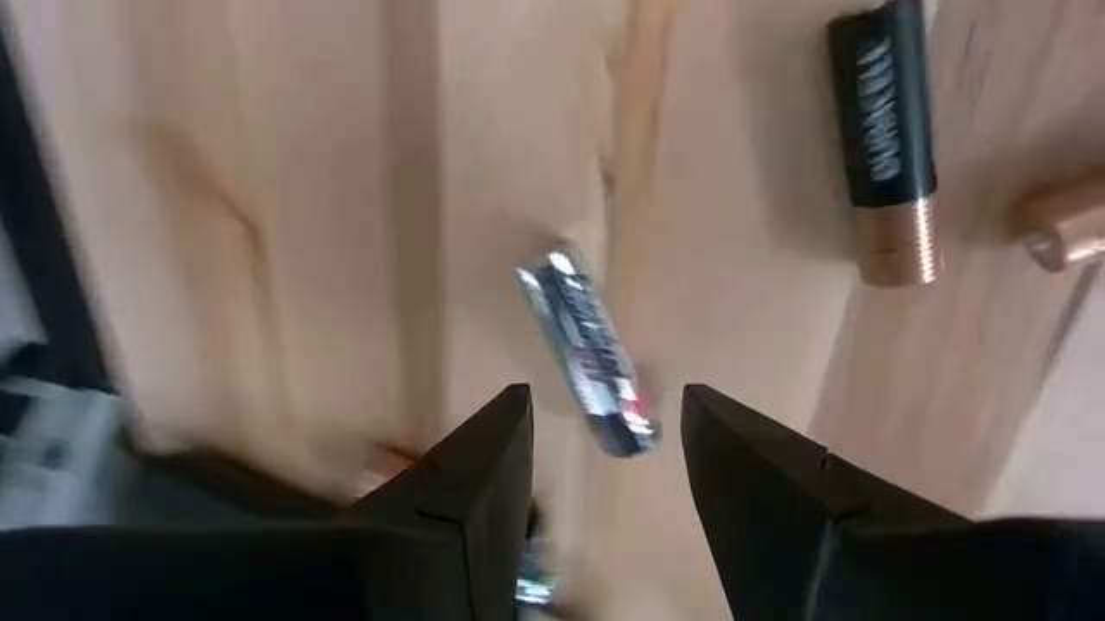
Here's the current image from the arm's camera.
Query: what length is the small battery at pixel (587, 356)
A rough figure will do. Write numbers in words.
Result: Five centimetres.
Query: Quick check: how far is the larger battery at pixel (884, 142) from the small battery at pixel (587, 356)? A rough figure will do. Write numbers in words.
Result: Seven centimetres.
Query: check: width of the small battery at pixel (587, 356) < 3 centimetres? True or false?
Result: True.
